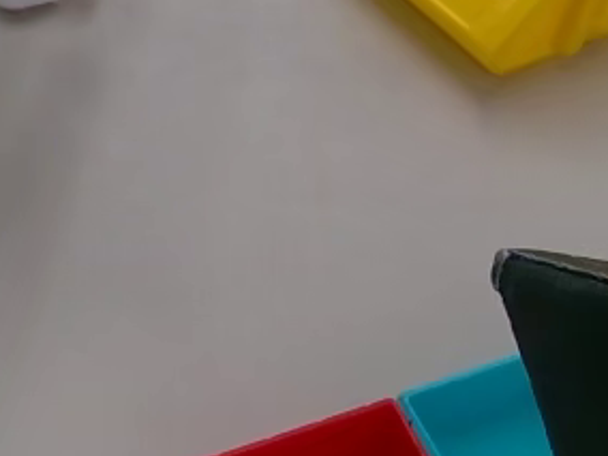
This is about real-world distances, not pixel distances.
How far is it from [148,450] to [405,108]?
0.180 meters

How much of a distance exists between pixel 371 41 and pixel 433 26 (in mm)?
31

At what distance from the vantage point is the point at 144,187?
30.5 cm

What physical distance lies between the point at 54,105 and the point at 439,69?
16.2 centimetres

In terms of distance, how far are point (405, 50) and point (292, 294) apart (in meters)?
0.144

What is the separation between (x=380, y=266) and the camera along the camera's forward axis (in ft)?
0.965

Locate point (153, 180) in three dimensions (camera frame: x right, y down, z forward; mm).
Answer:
(-56, -17, 308)

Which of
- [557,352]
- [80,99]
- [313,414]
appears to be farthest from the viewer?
[80,99]

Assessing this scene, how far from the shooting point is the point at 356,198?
0.313 m

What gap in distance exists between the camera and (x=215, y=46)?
0.364m

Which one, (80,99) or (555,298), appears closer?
(555,298)

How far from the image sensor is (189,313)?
27.0 centimetres

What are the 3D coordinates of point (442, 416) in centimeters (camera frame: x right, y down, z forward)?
(3.8, 5.3, 24.8)

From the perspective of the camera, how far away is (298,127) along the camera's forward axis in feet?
1.098

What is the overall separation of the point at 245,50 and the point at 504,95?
109 millimetres

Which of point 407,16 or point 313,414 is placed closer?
point 313,414

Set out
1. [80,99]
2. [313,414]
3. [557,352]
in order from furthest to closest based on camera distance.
[80,99] → [313,414] → [557,352]

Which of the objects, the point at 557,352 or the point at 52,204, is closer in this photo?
the point at 557,352

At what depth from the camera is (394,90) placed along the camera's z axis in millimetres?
354

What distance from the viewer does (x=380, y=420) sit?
232mm

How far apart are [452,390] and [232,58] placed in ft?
0.588

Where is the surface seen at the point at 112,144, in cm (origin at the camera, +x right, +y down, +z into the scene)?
(-7.3, -3.2, 31.8)

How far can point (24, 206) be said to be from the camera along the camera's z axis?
0.952ft
